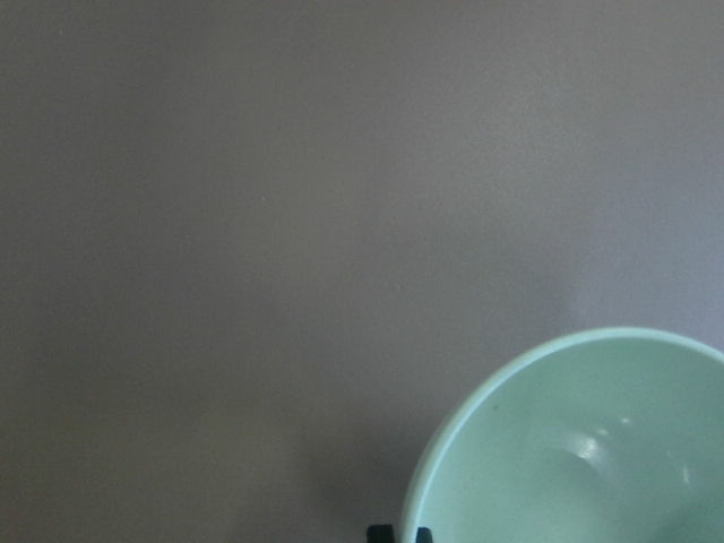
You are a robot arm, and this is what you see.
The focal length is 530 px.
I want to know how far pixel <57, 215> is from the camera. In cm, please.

20.1 cm

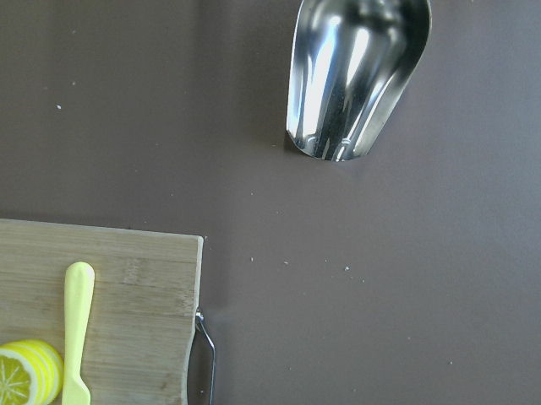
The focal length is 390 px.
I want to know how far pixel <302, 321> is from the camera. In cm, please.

33.3 cm

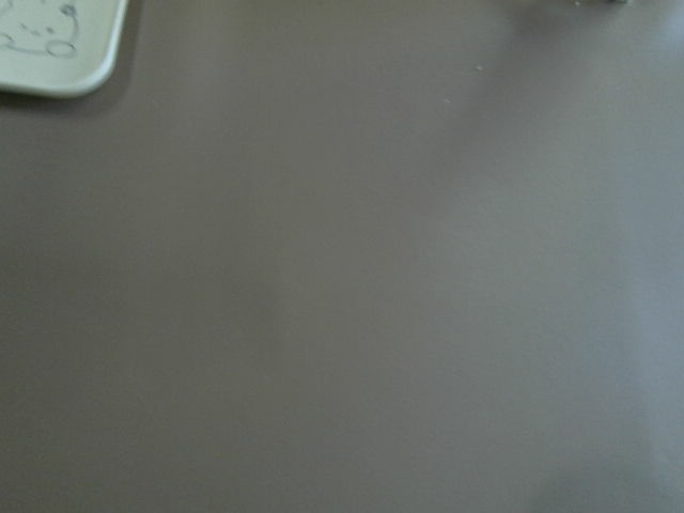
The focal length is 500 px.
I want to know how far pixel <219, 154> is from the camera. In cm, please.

34.2 cm

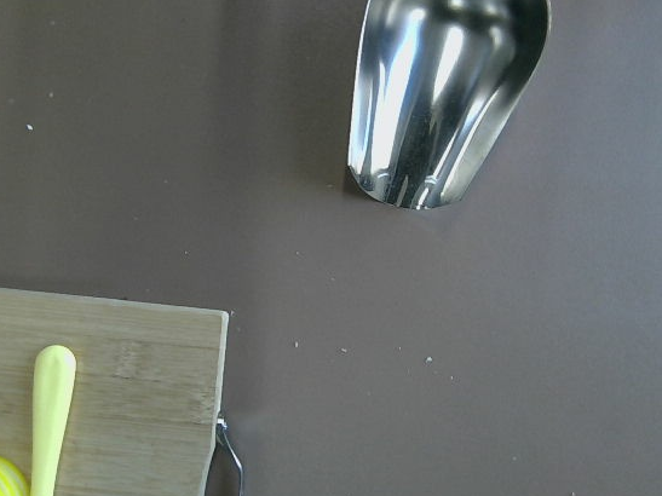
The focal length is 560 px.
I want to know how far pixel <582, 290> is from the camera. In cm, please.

34.1 cm

